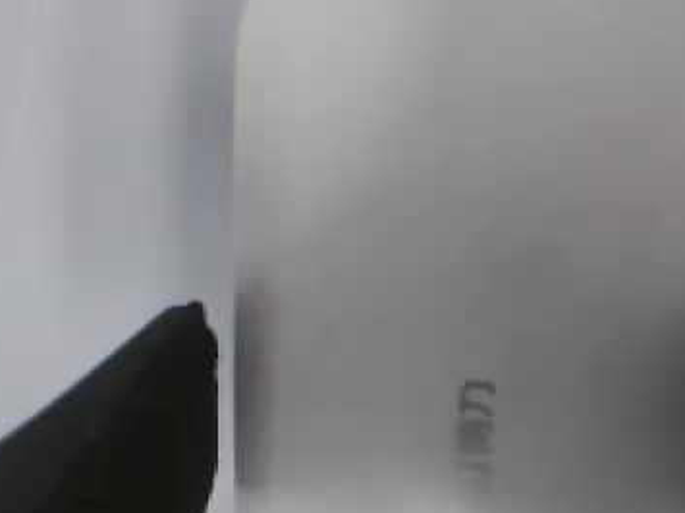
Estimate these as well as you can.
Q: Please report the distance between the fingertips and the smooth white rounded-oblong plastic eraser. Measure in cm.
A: 1.0 cm
